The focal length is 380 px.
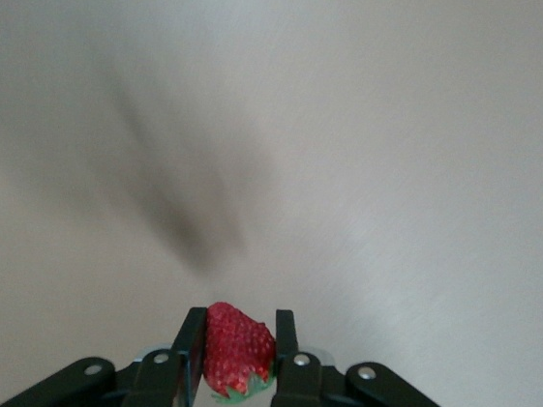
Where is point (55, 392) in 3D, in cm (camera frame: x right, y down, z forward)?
(-5.8, 5.1, 9.8)

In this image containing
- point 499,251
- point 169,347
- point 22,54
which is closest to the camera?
point 169,347

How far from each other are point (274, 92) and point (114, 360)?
184 millimetres

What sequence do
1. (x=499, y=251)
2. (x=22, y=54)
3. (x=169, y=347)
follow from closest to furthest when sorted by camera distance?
(x=169, y=347)
(x=22, y=54)
(x=499, y=251)

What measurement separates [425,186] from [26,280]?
0.764ft

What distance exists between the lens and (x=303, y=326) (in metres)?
0.23

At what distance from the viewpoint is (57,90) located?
0.19m

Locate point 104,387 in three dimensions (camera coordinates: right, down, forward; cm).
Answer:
(-4.8, 5.3, 10.6)

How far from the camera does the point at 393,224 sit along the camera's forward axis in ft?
0.70

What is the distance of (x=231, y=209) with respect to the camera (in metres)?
0.21

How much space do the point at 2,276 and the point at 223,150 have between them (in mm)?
147

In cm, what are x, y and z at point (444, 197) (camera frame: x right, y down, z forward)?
(9.7, -0.3, 21.1)

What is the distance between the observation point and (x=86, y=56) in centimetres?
18.7

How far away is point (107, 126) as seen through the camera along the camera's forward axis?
0.20 m

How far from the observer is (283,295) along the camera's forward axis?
22.0 centimetres

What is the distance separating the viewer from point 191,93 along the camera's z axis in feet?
0.63

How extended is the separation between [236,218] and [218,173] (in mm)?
27

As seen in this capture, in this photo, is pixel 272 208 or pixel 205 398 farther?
pixel 205 398

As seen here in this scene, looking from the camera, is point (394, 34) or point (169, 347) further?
point (394, 34)

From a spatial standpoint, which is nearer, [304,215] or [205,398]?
[304,215]

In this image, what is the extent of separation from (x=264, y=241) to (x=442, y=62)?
133mm

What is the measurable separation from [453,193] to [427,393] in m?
0.13

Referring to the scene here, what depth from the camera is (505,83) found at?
0.650 ft
